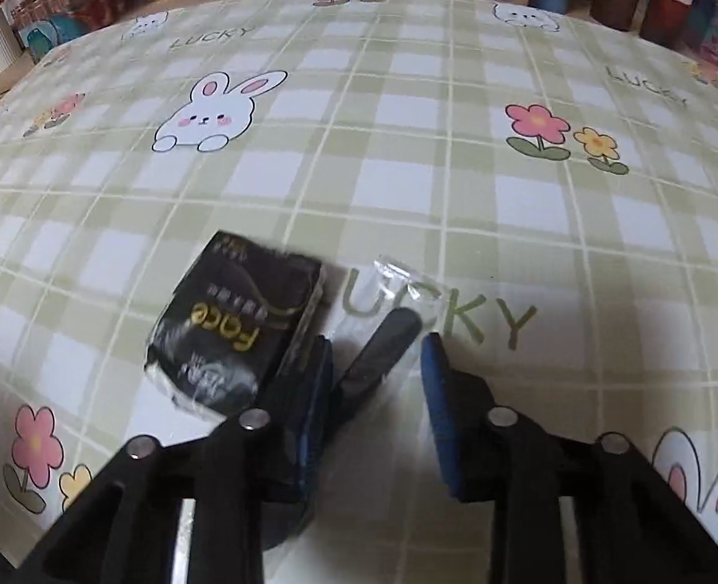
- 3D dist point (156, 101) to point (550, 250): 28 cm.
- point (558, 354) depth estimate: 13 cm.
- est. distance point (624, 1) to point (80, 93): 68 cm.
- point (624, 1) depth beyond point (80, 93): 4 cm.
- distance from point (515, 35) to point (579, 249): 23 cm.
